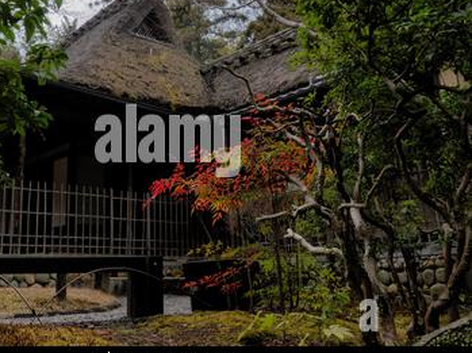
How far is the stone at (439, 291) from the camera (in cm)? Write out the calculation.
Edges: (437, 282), (437, 298)
Actual size ~ 18.8 cm
Size in the image = 298 - 282 = 16 px
Focal length ~ 490 px
Distance from the camera = focal length * actual size / size in the image = 490 * 18.8 / 16 = 575.8 cm
